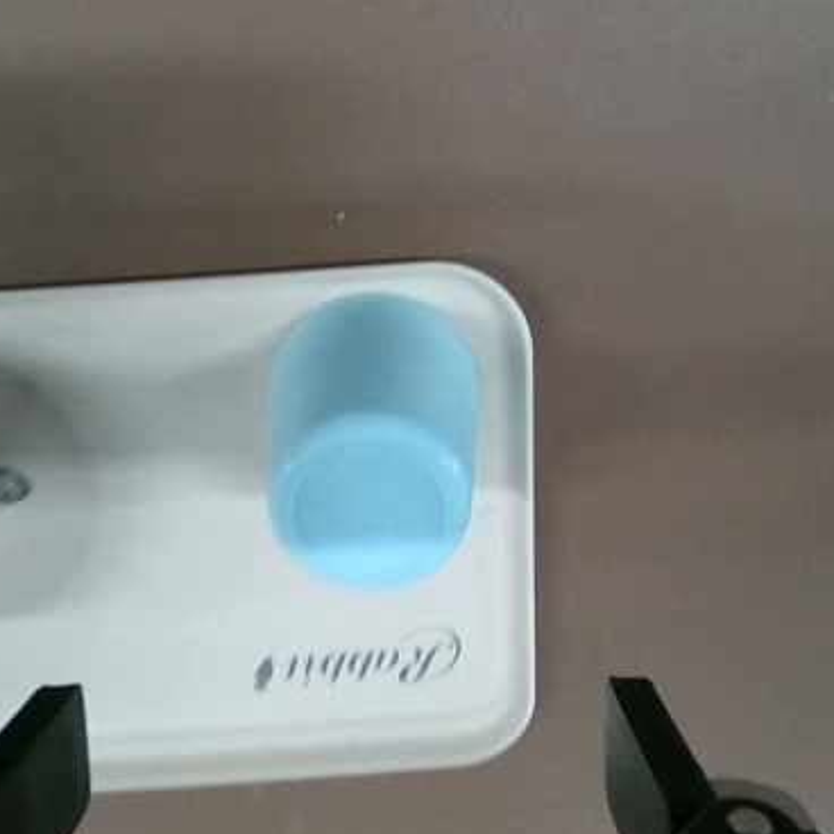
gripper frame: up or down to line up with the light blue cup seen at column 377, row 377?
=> up
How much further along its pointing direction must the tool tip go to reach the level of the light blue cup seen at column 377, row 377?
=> 0.083 m
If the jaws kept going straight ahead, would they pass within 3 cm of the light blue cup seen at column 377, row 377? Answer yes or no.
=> no
